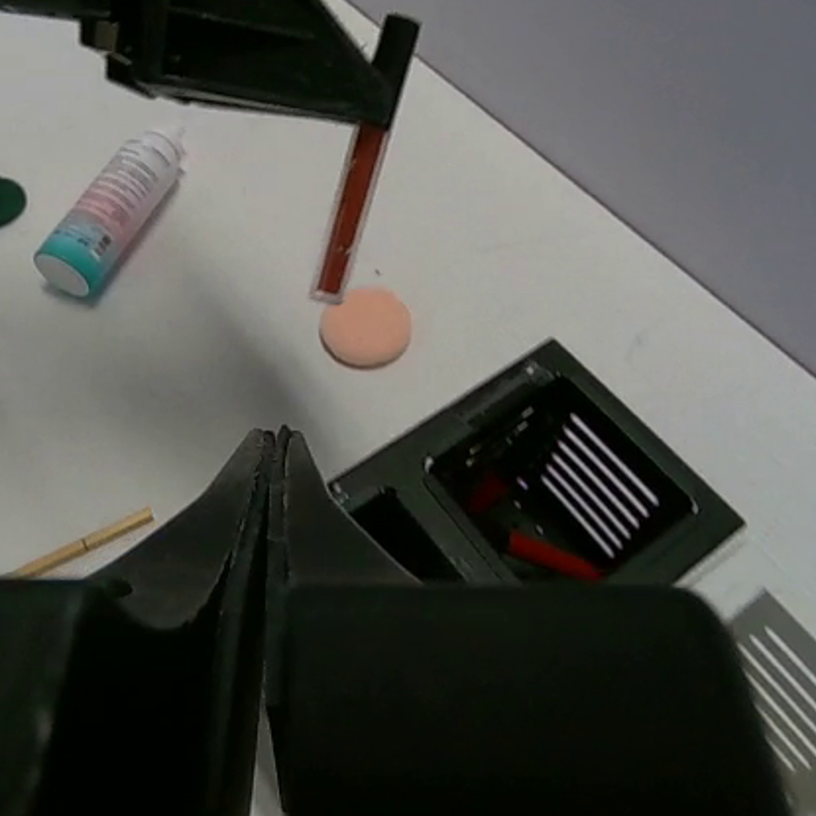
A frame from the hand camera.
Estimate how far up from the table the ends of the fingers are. 0.280 m
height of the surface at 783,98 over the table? 0.140 m
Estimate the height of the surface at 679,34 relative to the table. 0.140 m
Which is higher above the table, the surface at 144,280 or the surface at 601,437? the surface at 601,437
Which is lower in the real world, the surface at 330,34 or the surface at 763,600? the surface at 763,600
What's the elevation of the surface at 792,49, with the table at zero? 0.166 m
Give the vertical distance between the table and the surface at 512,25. 0.079 m
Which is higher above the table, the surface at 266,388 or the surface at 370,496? the surface at 370,496
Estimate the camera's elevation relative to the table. 0.414 m
